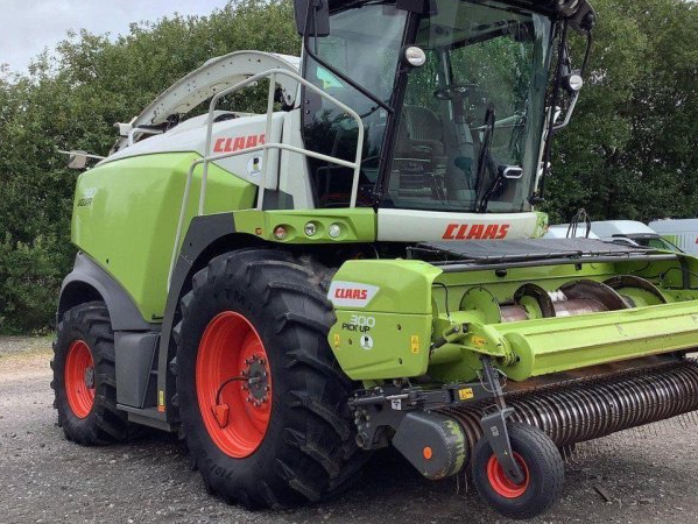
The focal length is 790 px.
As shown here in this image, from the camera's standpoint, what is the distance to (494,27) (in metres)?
4.59

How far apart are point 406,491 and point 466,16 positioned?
2.72 m

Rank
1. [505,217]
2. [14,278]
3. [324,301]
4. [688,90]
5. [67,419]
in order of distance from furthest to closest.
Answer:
[688,90], [14,278], [67,419], [505,217], [324,301]

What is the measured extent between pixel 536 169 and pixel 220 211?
2.10 metres

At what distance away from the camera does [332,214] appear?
4178mm

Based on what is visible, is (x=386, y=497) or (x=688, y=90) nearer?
(x=386, y=497)

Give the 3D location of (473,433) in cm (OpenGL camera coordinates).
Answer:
(55, -75, -347)

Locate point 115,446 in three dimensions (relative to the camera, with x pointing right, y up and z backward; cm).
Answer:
(-175, -139, -604)

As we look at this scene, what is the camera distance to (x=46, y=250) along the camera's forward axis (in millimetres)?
14400

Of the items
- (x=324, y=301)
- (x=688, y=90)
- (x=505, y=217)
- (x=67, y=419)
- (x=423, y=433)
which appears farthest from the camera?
(x=688, y=90)

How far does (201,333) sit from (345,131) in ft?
4.69

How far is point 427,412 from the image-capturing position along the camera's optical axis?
3.43 m

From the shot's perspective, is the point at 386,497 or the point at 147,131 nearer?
the point at 386,497

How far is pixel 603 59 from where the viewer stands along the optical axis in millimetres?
20797

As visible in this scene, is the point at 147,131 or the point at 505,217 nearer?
the point at 505,217

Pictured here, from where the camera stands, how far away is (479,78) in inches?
180

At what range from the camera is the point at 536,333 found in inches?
136

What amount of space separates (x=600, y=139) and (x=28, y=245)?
49.3ft

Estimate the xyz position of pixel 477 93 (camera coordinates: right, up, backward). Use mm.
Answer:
(759, 997, -4591)

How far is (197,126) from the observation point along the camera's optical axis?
6.07 meters

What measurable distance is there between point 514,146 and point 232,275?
6.48ft

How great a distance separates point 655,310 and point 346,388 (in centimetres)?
170

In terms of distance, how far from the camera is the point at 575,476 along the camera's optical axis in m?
4.63
